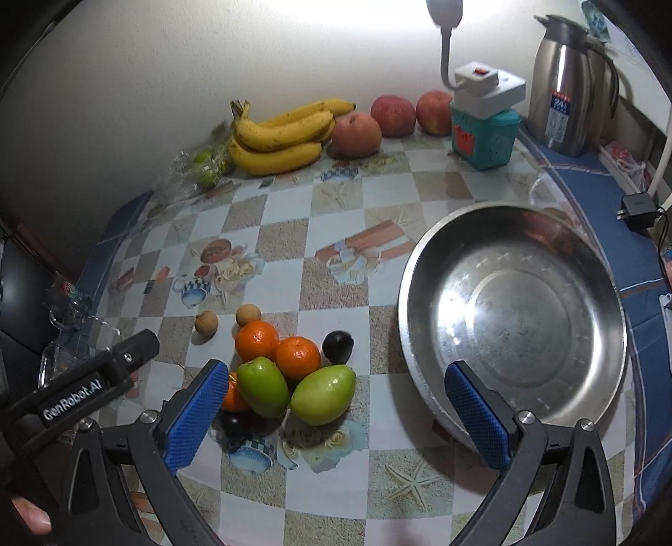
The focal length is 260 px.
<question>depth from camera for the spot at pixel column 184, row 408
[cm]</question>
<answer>7.0cm, roughly.</answer>
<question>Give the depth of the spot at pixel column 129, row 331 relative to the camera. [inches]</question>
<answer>11.6in, roughly.</answer>
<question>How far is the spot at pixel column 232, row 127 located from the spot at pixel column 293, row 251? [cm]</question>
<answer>~36.7cm</answer>
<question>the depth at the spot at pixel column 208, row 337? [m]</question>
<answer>It's about 0.254m away.</answer>
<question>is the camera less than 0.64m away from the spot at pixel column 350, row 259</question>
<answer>Yes</answer>
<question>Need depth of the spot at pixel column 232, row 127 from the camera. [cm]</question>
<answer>Close to 42.8cm.</answer>
